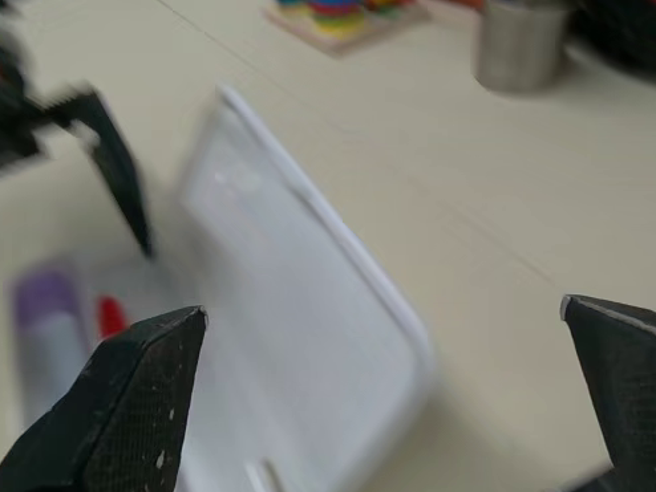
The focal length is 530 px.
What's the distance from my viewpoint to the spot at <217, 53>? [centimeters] The depth is 51.8 cm.
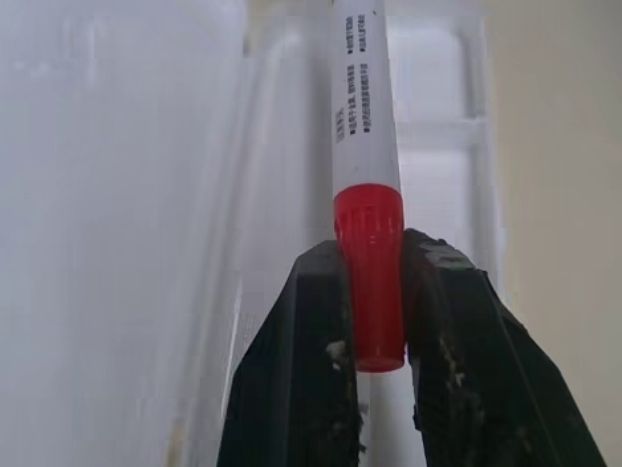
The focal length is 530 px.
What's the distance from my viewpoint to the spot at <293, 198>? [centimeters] The depth is 18.9 cm.
